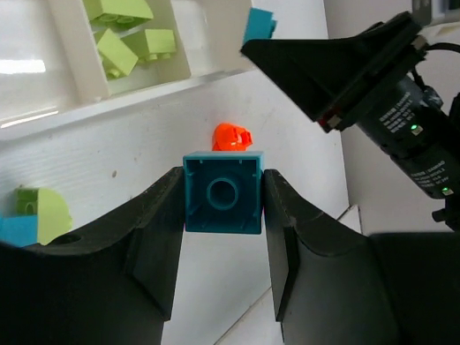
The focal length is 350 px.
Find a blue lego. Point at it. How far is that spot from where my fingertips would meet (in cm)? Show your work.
Where the fingertips would meet: at (230, 175), depth: about 14.9 cm
Blue lego: at (222, 191), depth: about 14.4 cm
Ahead = object depth - fingertip depth = 14.4 - 14.9 = -0.5 cm
Right of the fingertips: about -0.3 cm
Down from the fingertips: about 0.6 cm
Distance = sqrt(ahead^2 + right^2 + down^2) = sqrt((-0.5)^2 + (-0.3)^2 + 0.6^2) = 0.8 cm
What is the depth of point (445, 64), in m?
0.66
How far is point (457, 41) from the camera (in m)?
0.64
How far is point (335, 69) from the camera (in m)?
0.26
